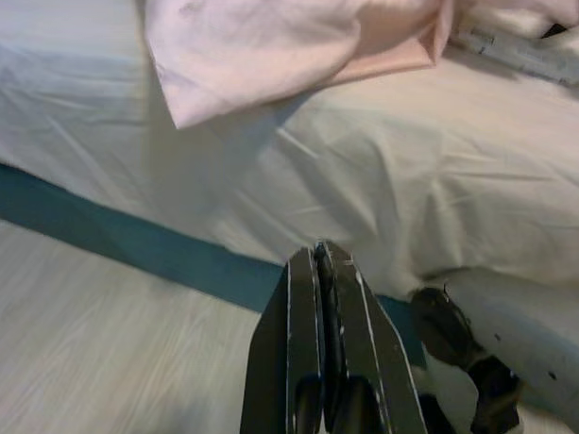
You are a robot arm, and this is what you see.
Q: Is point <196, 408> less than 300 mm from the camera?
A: Nope.
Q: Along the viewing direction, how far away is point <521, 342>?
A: About 333 mm.
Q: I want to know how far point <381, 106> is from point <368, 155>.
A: About 44 mm.
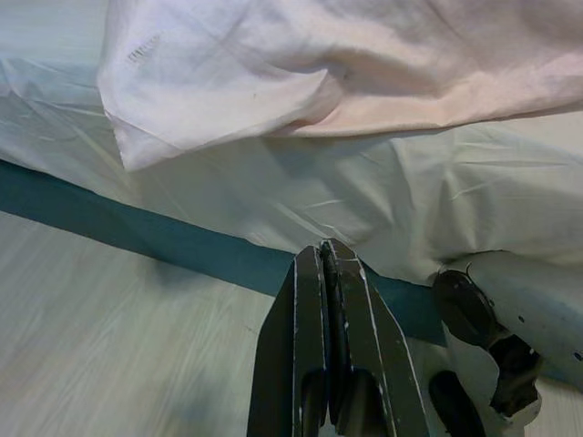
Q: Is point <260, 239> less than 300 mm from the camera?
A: Nope.
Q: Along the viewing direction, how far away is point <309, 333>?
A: About 72 mm.
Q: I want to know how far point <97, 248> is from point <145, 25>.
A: About 589 mm.
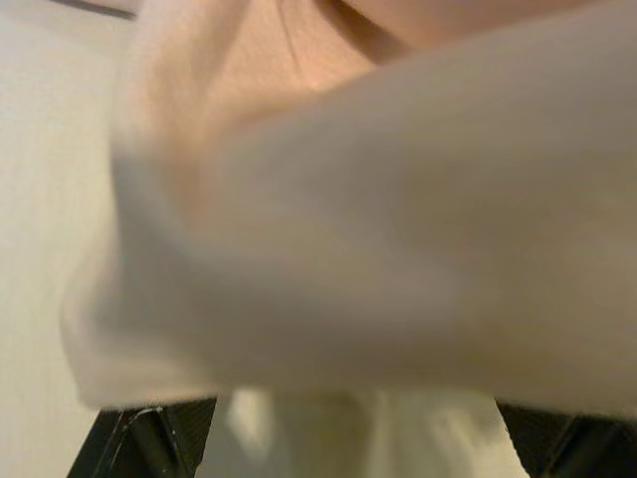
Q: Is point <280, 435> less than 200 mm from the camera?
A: Yep.
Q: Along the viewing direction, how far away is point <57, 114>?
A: About 151 mm.
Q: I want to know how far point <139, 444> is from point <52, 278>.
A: About 95 mm.
